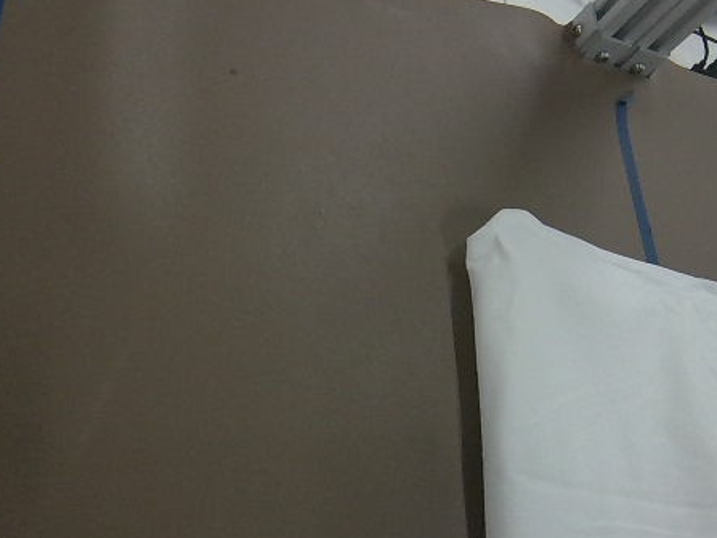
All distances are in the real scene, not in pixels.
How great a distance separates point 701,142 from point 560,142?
5.45 inches

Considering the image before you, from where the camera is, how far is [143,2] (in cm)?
40.2

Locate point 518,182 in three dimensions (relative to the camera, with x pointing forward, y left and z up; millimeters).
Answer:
(462, -98, 53)

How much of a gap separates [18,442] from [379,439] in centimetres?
15.5

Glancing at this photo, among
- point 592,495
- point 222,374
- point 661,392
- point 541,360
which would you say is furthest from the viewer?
point 661,392

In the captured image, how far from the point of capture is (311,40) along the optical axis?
1.449 feet

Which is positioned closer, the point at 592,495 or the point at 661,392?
the point at 592,495

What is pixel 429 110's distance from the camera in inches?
17.98

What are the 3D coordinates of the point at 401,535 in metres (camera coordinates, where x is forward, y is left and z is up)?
(0.328, -0.019, -0.118)

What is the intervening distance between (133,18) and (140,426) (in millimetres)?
219

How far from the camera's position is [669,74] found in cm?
58.1

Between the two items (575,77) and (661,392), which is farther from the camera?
(575,77)

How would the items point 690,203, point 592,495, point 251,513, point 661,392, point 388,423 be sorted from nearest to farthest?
1. point 251,513
2. point 388,423
3. point 592,495
4. point 661,392
5. point 690,203

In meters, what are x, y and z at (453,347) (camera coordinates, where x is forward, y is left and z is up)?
(0.386, -0.049, -0.041)

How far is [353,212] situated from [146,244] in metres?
0.112

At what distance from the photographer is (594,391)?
41.1cm

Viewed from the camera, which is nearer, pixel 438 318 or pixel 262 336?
pixel 262 336

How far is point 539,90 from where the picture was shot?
507 mm

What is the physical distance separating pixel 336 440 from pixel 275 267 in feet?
0.291

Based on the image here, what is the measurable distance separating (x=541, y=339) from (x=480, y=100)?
162 mm

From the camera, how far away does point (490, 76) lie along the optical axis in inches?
19.43

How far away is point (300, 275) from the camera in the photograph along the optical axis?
367mm

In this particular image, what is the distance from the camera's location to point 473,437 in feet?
1.205
